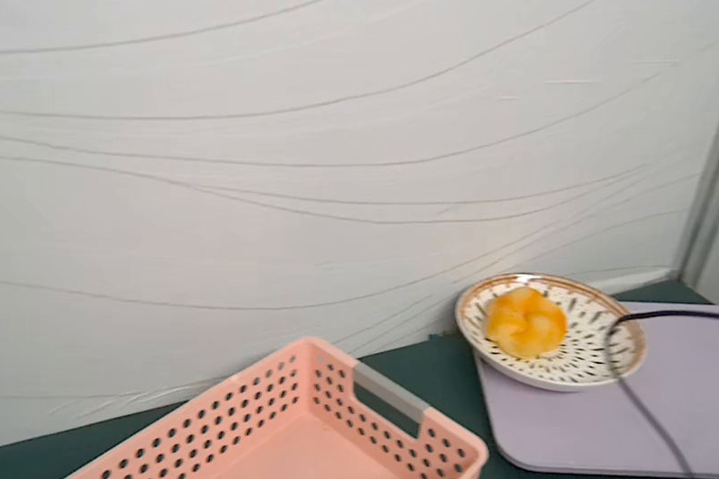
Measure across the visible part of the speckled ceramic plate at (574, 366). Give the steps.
Physical size ≈ 20.4 cm
Edges: (456, 304), (642, 359)
Size in pixels = sqrt((642 - 456)^2 + (359 - 304)^2) = 194 px
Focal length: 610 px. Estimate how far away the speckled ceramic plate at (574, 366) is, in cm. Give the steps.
Distance from the camera = focal length * physical size / size in pixels = 610 * 20.4 / 194 = 64.1 cm
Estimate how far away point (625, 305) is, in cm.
76.7
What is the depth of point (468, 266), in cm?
72.3
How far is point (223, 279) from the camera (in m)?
0.60
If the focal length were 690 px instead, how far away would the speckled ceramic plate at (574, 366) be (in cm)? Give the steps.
Distance from the camera = focal length * physical size / size in pixels = 690 * 20.4 / 194 = 72.6 cm
